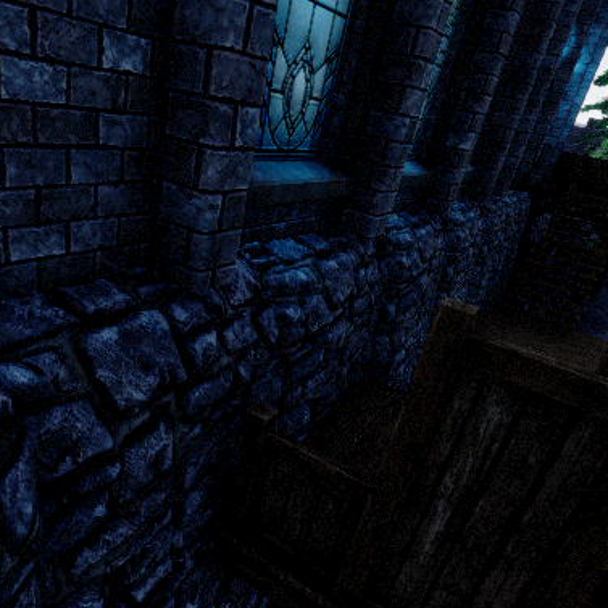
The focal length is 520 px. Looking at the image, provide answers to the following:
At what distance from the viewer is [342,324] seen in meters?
5.41

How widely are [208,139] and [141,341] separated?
1200 millimetres

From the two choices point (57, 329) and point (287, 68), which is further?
point (287, 68)

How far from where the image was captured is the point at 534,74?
34.2 ft

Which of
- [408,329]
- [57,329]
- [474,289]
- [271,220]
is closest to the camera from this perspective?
[57,329]

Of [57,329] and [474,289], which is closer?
[57,329]

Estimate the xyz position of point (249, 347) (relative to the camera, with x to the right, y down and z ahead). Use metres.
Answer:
(-0.43, 0.35, 3.92)

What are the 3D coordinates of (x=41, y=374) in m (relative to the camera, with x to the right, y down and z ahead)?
(-1.25, 0.34, 2.30)

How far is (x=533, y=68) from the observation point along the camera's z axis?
10.3m

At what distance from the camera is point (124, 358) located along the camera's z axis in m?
2.72

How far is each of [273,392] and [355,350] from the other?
79.0 inches

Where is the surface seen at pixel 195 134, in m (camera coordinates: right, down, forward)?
(-0.63, -0.95, 3.04)

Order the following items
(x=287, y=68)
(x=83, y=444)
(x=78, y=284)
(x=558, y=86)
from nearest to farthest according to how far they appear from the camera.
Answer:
(x=83, y=444) < (x=78, y=284) < (x=287, y=68) < (x=558, y=86)

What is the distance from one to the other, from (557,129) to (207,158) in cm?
1703

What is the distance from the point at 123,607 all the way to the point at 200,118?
2942 millimetres

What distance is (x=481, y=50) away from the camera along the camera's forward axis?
7.84m

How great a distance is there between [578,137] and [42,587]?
53.3 m

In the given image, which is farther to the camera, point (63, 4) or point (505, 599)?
point (505, 599)

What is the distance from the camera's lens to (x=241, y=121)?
10.3 ft

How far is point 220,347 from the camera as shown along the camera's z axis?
11.6 ft

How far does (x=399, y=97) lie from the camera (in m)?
5.47

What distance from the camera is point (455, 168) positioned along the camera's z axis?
8265 millimetres

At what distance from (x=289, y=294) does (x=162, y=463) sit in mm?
1974
